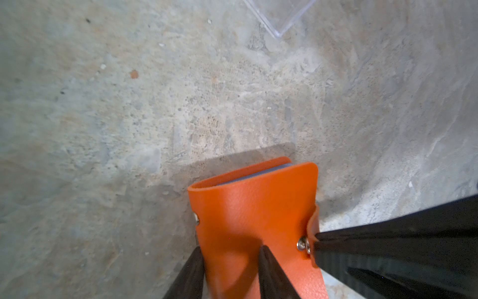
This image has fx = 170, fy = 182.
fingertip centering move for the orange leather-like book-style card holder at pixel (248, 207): right 10 millimeters and up 30 millimeters
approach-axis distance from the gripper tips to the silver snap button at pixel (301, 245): 8 millimeters
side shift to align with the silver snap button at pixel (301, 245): right 45 millimeters
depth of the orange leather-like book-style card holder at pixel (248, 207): 84 millimeters
